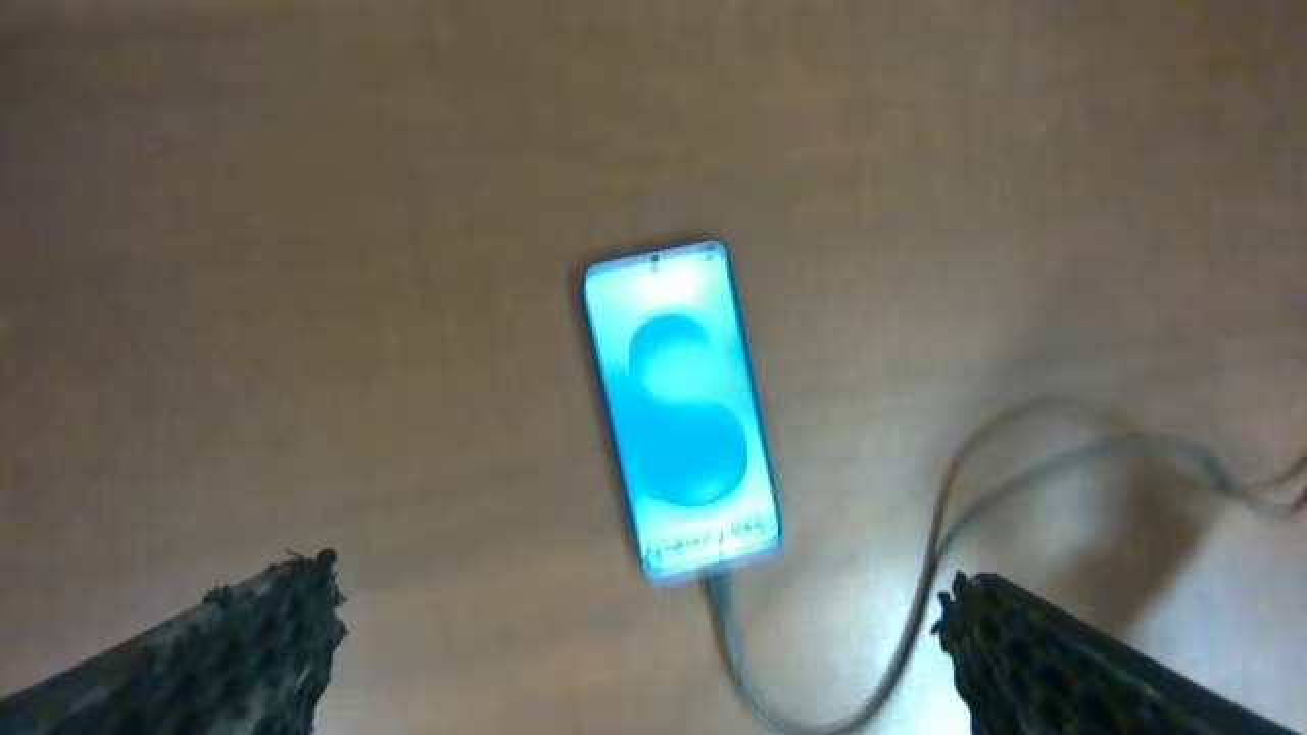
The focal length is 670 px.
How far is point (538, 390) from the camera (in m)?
0.321
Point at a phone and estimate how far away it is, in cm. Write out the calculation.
Pixel: (660, 295)
Opposite edges: (651, 254), (714, 568)
Apparent span = sqrt((714 - 651)**2 + (568 - 254)**2) = 320 px
Real span ~ 16.0 cm
Distance = focal length * real span / apparent span = 670 * 16.0 / 320 = 33.5 cm
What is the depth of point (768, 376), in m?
0.341
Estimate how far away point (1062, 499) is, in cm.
37.7
